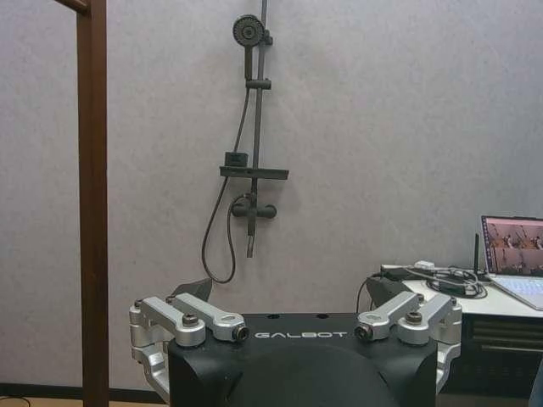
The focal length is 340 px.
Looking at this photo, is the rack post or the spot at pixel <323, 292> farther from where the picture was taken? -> spot at pixel <323, 292>
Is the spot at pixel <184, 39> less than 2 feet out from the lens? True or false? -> false
